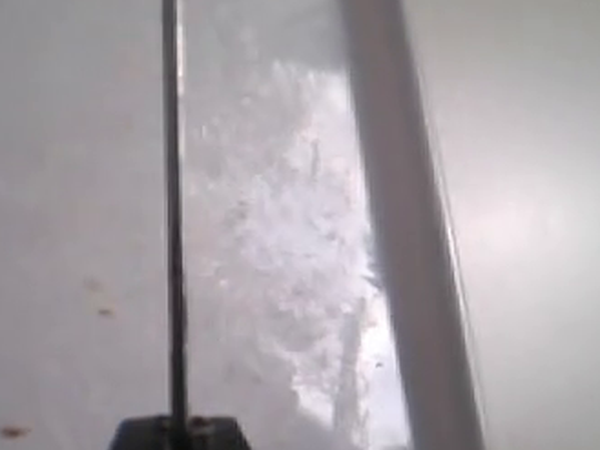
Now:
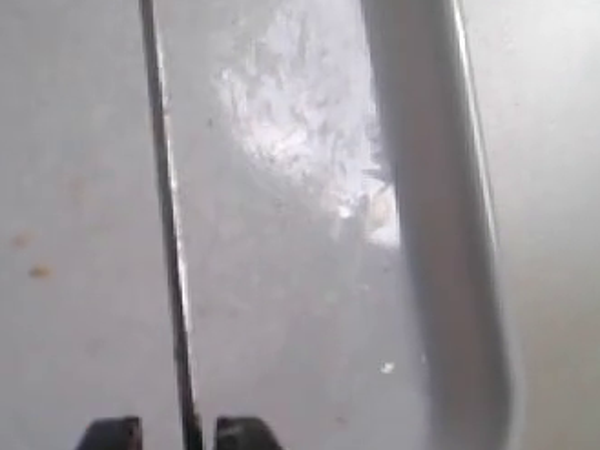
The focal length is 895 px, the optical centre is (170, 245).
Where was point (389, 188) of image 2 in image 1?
[381, 296]
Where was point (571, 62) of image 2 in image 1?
[524, 217]
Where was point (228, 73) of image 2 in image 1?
[258, 178]
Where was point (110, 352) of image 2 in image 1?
[156, 393]
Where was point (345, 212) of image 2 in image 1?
[346, 308]
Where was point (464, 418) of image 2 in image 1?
out of view
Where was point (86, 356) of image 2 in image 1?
[137, 392]
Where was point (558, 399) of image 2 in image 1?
out of view
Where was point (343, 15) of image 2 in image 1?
[345, 148]
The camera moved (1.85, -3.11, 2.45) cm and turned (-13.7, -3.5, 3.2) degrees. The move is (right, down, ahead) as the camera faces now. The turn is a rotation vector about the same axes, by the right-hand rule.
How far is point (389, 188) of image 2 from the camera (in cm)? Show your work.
In image 1: (381, 296)
Lens distortion: small
Corrected for the turn = (381, 296) rotated by (13.7, 3.5, -3.2) degrees = (440, 65)
Disparity in y = 65 − 188 = -123 px
Pixels from centre = 65 − 245 = -180 px
Depth = (focal length × move down − pixels from centre × move ahead) / disparity = (895 × (-3.11) − (-180) × 2.45) / (-123) = (-2783.45 − (-441)) / (-123) = -2342.45 / (-123) = 19.0 cm
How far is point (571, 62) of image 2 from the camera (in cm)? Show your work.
In image 1: (524, 217)
Lens distortion: small
Corrected for the turn = (524, 217) rotated by (13.7, 3.5, -3.2) degrees = (597, -30)
Disparity in y = -30 − 62 = -92 px
Pixels from centre = -30 − 245 = -275 px
Depth = (focal length × move down − pixels from centre × move ahead) / disparity = (895 × (-3.11) − (-275) × 2.45) / (-92) = (-2783.45 − (-673.75)) / (-92) = -2109.7 / (-92) = 22.9 cm
